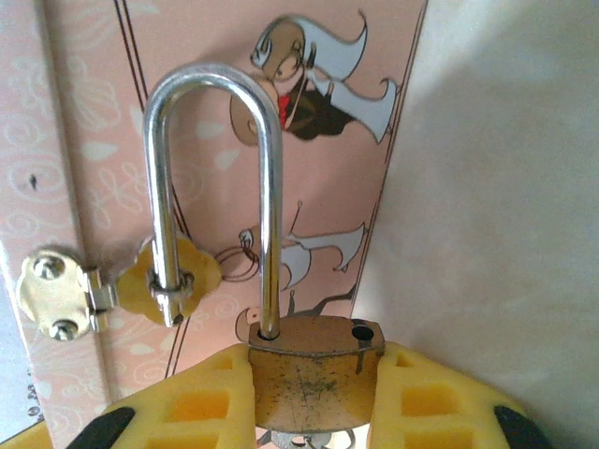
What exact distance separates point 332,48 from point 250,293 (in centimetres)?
6.5

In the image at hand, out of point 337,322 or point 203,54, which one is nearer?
point 203,54

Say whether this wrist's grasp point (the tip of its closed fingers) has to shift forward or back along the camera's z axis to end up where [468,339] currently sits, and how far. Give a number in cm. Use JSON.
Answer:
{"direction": "back", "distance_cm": 1.7}

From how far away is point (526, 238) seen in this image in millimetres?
63

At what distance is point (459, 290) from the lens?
78mm

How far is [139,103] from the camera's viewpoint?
71 mm

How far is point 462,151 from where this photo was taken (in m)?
0.074

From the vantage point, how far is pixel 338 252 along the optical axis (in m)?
0.106

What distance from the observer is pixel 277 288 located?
81mm

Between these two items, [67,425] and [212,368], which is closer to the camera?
[212,368]

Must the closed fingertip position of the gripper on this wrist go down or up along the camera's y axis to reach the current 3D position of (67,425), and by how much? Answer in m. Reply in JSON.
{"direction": "down", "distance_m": 0.018}

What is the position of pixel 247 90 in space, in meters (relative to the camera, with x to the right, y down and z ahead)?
(-0.009, -0.025, 0.066)

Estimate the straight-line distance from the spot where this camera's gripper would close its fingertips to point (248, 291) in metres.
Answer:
0.025

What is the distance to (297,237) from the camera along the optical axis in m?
0.099

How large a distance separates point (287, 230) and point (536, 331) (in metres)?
0.058

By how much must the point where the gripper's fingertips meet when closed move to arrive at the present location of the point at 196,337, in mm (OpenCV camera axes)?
(-29, -5, 8)

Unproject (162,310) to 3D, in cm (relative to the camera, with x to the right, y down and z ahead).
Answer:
(-3.1, 1.9, 8.4)

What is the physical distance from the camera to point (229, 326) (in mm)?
105

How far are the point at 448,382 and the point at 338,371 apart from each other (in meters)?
0.022

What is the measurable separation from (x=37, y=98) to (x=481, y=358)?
0.318 feet

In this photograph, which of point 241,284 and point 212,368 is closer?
point 212,368

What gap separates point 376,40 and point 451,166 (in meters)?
0.032

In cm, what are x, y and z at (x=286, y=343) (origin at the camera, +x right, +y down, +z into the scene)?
(-0.3, 2.6, 8.2)

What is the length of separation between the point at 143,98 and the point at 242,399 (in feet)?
0.198

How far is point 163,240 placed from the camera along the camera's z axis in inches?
3.06
